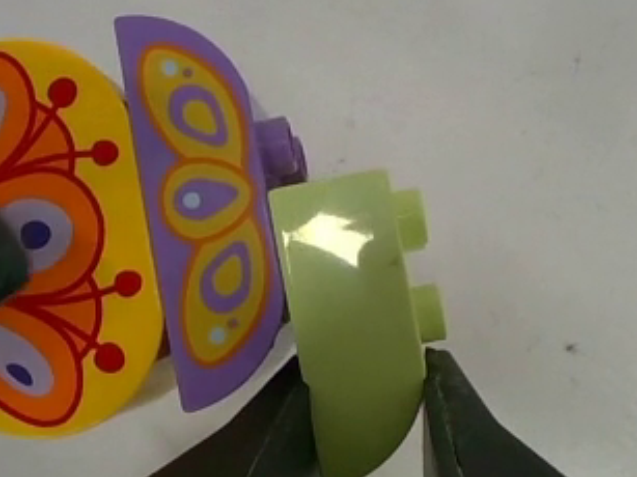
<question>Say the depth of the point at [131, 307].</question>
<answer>12.8 centimetres</answer>
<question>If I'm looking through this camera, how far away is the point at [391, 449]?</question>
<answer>12.8 centimetres</answer>
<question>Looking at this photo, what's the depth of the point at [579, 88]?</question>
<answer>20.7 centimetres</answer>
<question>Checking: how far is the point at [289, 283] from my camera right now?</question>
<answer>12.7 centimetres</answer>
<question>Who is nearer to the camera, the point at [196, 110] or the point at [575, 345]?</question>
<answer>The point at [196, 110]</answer>
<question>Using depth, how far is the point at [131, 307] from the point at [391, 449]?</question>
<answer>4.6 centimetres</answer>
